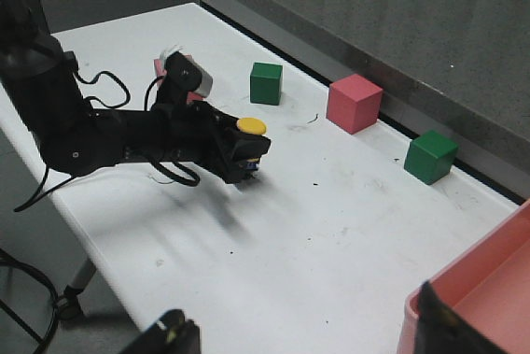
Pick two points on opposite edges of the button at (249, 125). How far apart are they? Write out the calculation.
Real size ≈ 3.8 cm
Endpoints: (236, 123), (266, 128)
Size in the image = √((266 − 236)² + (128 − 123)²) = 30 px
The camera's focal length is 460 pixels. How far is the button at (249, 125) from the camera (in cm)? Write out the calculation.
Distance from the camera = focal length × real size / size in the image = 460 × 3.8 / 30 = 58.3 cm
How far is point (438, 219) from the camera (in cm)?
59.6
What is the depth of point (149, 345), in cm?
9.2
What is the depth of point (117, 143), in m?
0.447
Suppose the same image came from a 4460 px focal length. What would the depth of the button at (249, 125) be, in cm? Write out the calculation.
Distance from the camera = focal length × real size / size in the image = 4460 × 3.8 / 30 = 564.9 cm
